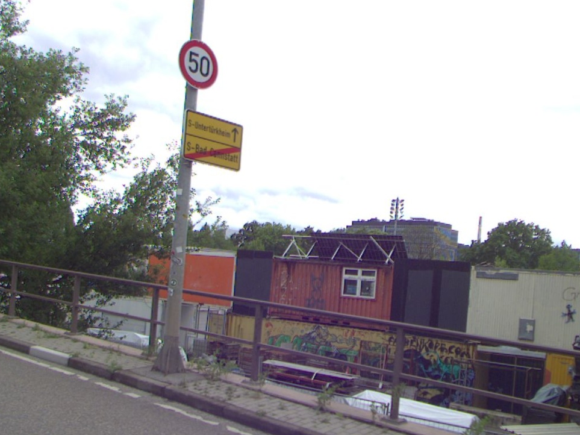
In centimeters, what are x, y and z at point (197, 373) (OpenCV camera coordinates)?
(-399, 653, 2532)

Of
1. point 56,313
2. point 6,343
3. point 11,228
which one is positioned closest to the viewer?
point 6,343

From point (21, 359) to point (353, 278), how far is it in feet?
59.6

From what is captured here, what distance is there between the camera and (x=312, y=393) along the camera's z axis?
14643 mm

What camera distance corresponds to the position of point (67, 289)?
15.4m

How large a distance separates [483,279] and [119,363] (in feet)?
57.2

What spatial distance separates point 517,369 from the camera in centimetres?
2135

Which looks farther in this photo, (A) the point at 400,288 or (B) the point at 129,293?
(A) the point at 400,288

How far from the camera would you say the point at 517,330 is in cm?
2153

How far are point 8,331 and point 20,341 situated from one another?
33.6 inches

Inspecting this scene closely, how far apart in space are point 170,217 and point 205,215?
1.42 meters

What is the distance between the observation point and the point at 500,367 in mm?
20496

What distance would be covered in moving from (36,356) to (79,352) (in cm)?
80

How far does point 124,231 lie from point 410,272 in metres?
12.7

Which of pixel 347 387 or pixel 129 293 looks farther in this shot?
pixel 129 293

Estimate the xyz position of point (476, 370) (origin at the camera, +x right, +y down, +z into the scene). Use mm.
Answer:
(7088, 5575, 21955)

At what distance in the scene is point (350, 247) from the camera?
27231 mm

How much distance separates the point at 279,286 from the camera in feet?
89.4

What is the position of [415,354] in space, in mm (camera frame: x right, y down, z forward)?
(5071, 5312, 23384)

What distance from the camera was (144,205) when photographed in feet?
50.0

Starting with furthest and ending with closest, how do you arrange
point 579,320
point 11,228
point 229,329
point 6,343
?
1. point 229,329
2. point 579,320
3. point 11,228
4. point 6,343

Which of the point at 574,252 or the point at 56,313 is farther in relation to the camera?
the point at 574,252

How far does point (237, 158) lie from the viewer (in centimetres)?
811
